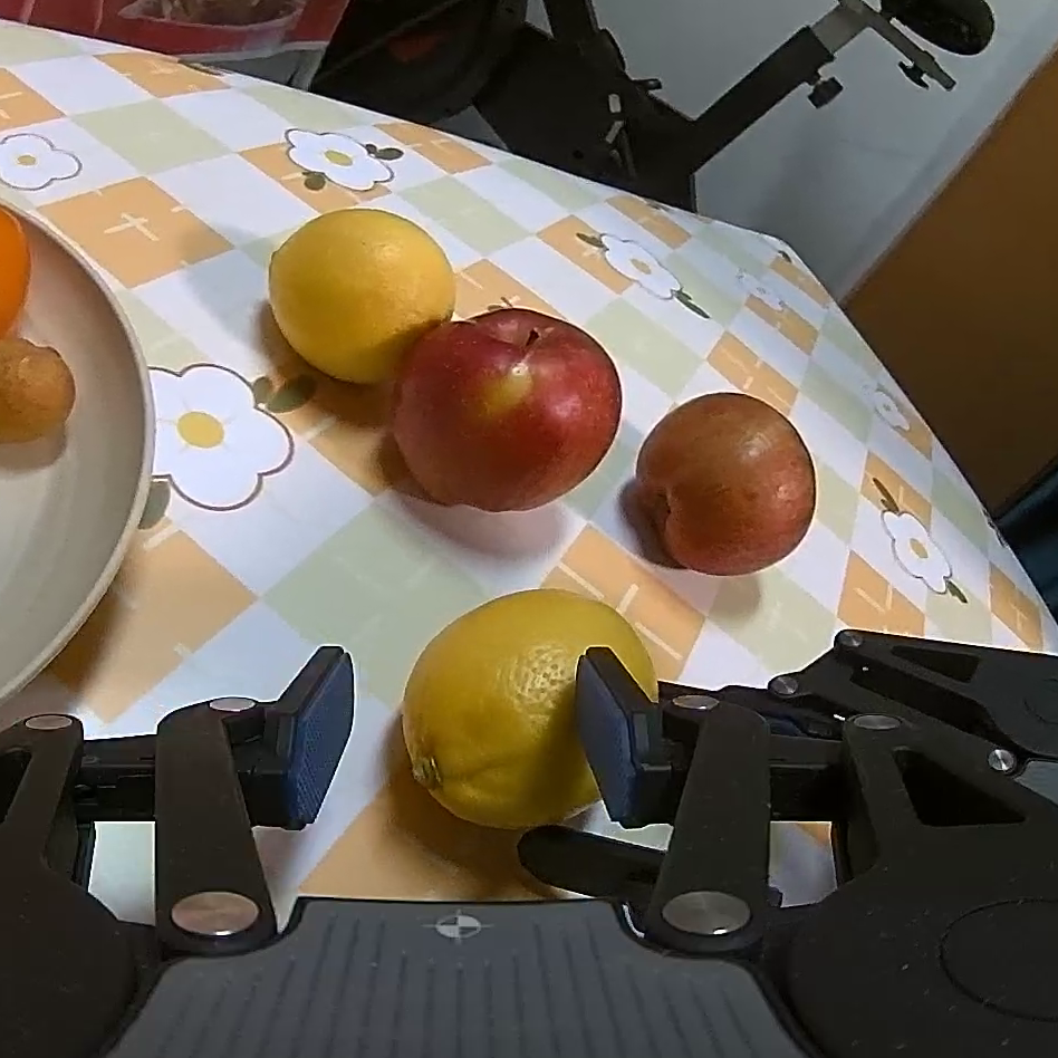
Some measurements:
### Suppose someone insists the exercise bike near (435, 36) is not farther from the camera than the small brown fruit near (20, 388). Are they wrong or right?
wrong

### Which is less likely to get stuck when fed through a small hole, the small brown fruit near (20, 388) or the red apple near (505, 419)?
the small brown fruit

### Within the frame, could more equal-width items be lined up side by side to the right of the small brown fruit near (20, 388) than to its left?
yes

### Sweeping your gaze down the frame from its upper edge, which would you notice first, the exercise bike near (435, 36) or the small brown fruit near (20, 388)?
the exercise bike

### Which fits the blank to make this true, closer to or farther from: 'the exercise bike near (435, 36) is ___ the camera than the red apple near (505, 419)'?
farther from

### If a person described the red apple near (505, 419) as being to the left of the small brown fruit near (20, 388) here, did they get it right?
no

